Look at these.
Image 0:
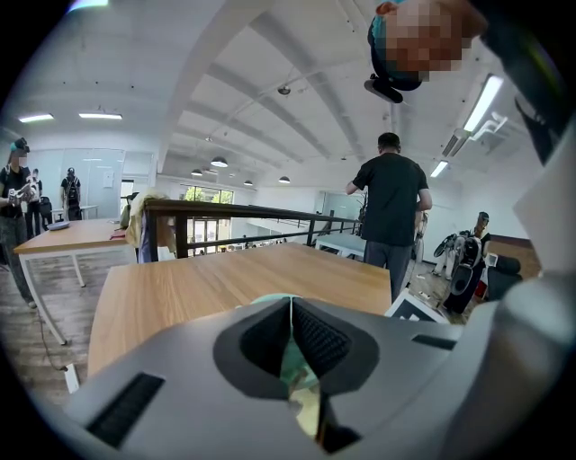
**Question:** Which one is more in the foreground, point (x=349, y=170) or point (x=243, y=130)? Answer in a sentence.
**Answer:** Between point (x=349, y=170) and point (x=243, y=130), the one more in the foreground is point (x=243, y=130).

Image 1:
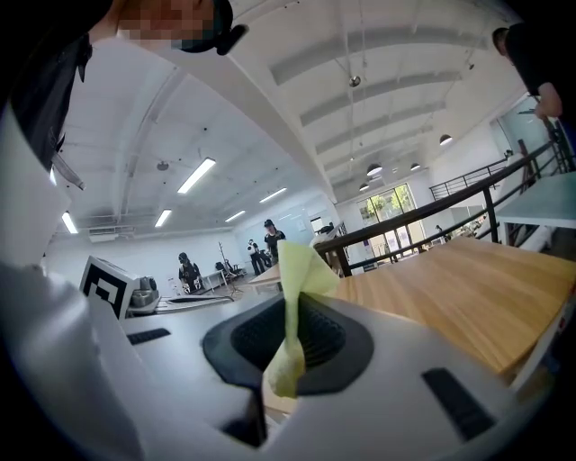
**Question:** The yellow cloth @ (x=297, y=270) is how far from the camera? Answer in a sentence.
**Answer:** The z-distance from the camera to the yellow cloth @ (x=297, y=270) is 0.10 metres.

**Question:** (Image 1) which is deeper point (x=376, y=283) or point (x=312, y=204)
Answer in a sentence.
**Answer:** Seen from the camera, of point (x=376, y=283) and point (x=312, y=204) the further one is point (x=312, y=204).

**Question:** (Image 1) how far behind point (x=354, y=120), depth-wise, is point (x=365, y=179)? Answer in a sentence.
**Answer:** Relative to the camera, point (x=365, y=179) is deeper than point (x=354, y=120) by 2.81 metres.

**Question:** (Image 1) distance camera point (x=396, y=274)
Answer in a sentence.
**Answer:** Point (x=396, y=274) is at a depth of 0.60 metres.

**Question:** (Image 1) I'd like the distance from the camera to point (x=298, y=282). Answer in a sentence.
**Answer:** The depth of point (x=298, y=282) is 0.10 metres.

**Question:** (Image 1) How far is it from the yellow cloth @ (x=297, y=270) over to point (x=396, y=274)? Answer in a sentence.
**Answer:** distance from the yellow cloth @ (x=297, y=270) to point (x=396, y=274) is roughly 0.78 metres

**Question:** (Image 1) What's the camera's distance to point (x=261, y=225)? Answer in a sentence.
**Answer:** The depth at point (x=261, y=225) is 5.83 metres.

